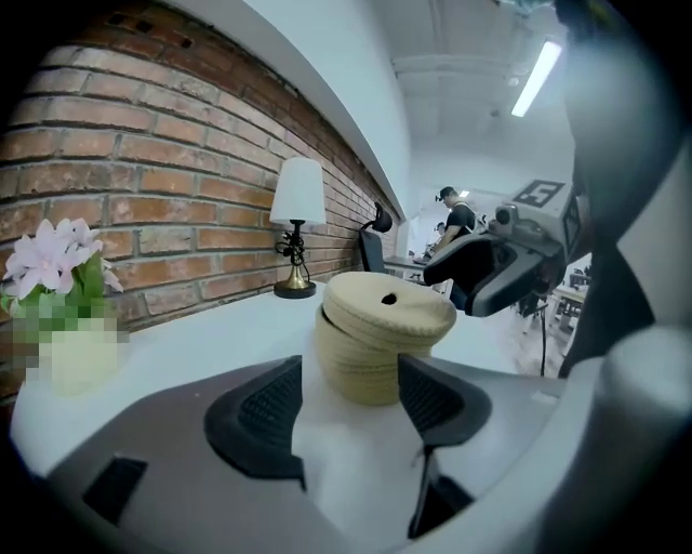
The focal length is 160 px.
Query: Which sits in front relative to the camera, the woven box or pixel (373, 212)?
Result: the woven box
